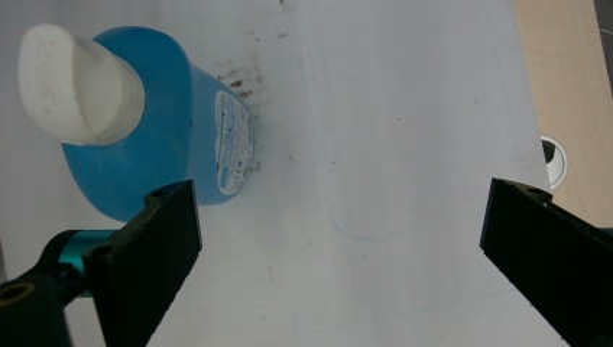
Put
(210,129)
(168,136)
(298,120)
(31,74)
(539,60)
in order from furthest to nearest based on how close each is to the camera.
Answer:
(539,60) > (298,120) > (210,129) > (168,136) > (31,74)

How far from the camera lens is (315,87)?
280 millimetres

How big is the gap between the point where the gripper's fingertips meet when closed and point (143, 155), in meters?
0.07

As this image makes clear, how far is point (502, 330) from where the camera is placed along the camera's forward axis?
11.14 inches

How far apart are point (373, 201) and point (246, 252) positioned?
12.3 centimetres

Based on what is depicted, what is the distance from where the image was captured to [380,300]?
0.926 feet

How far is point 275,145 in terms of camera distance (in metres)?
0.28

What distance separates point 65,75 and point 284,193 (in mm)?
204

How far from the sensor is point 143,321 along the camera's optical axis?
0.07 metres

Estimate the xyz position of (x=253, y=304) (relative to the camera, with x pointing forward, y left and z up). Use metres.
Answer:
(0.283, 0.047, -0.118)

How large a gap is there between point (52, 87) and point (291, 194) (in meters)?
0.21

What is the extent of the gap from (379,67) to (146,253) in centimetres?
25.9

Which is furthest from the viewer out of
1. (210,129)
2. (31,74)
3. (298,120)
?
(298,120)

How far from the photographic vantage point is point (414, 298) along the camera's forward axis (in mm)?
282

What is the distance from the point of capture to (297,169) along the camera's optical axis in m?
0.28

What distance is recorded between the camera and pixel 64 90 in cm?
8.9

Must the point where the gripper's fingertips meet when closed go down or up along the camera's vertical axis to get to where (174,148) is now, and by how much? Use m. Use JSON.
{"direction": "up", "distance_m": 0.018}

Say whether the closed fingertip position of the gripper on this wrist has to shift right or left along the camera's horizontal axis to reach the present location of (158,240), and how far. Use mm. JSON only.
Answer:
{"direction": "left", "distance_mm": 46}

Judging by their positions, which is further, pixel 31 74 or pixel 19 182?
pixel 19 182

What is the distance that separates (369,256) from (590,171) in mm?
229

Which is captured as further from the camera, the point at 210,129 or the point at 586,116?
the point at 586,116

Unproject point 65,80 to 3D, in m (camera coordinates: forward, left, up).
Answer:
(0.089, 0.068, 0.027)

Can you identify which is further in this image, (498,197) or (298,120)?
(298,120)

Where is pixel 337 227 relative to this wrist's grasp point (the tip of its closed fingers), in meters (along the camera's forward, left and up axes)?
(0.170, -0.020, -0.040)

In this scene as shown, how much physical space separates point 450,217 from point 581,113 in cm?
16.8

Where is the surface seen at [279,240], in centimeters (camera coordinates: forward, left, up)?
(28.2, 2.3, -6.0)

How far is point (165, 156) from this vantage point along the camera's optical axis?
12.2cm
